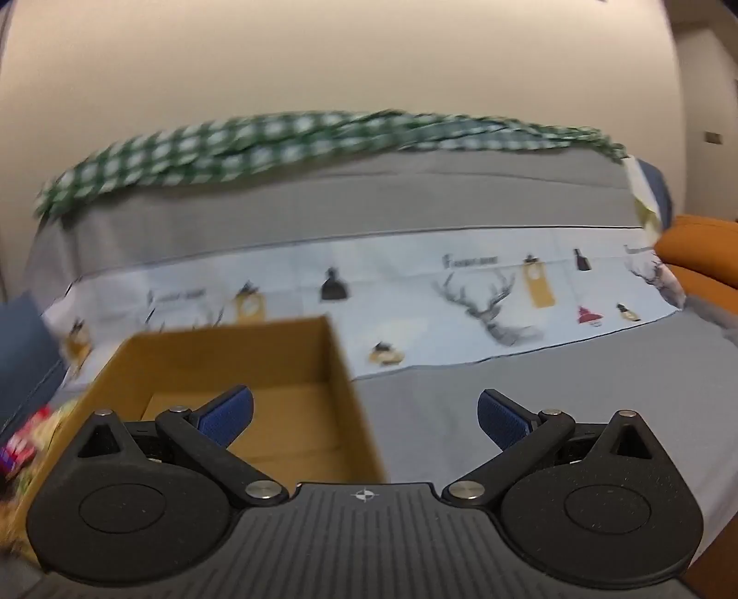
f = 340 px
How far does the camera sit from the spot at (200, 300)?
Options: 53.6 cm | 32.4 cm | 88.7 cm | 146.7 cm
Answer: 53.6 cm
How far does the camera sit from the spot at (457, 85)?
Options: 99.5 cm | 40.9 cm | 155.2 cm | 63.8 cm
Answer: 63.8 cm
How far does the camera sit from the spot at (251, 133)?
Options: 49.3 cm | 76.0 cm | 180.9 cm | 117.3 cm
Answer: 49.3 cm
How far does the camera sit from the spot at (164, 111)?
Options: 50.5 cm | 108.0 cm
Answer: 50.5 cm
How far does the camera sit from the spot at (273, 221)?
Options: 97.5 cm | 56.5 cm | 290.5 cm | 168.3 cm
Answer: 56.5 cm
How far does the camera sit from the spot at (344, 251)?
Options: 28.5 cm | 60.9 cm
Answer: 60.9 cm
